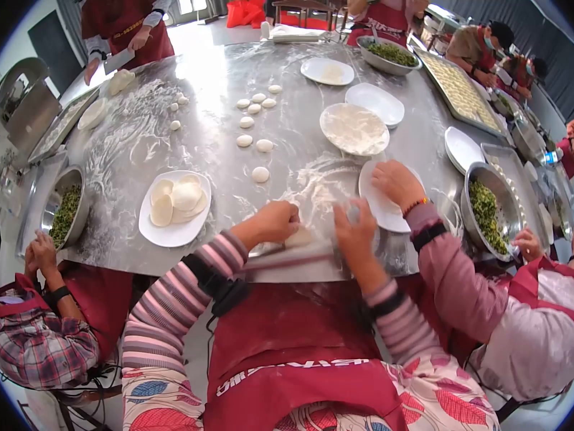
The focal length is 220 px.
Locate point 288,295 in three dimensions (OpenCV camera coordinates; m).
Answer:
(0.003, 0.182, 0.483)

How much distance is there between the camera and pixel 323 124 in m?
0.490

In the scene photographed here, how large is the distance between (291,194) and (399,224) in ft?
0.809

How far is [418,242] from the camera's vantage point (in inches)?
13.00

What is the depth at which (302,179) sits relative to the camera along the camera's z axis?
19.23 inches

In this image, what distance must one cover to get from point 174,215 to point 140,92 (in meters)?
0.668

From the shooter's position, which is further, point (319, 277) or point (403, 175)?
point (319, 277)

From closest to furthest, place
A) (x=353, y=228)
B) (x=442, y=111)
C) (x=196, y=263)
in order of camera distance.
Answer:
(x=196, y=263), (x=353, y=228), (x=442, y=111)

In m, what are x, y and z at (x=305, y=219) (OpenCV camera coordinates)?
(0.038, 0.009, 0.453)

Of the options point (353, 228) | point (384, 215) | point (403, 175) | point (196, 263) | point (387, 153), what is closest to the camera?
point (196, 263)

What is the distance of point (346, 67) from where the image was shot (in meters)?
0.654

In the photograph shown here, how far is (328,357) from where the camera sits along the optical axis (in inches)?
12.82

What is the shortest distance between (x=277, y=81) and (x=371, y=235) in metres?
0.599

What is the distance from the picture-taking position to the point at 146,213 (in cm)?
44.2

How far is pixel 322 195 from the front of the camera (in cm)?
47.5

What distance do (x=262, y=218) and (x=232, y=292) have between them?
12.2 cm

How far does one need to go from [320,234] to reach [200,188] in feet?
0.916

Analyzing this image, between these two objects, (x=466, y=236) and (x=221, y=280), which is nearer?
(x=221, y=280)

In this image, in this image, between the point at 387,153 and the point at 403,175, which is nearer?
the point at 403,175

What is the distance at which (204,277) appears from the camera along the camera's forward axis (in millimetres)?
273

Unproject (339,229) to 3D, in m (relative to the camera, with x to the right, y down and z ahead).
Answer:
(0.084, 0.023, 0.346)

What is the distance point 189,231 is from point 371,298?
38.0 centimetres

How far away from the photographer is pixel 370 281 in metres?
0.338
